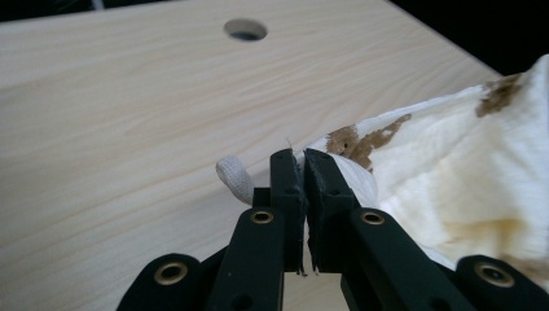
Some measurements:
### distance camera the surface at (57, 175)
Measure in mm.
About 184 mm.

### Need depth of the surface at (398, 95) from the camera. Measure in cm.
About 29.0 cm.

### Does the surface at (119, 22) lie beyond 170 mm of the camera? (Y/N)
Y.

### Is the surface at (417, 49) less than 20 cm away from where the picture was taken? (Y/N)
N.

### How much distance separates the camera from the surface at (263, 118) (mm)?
About 242 mm.

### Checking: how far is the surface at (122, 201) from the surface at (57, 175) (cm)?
About 4.8 cm.

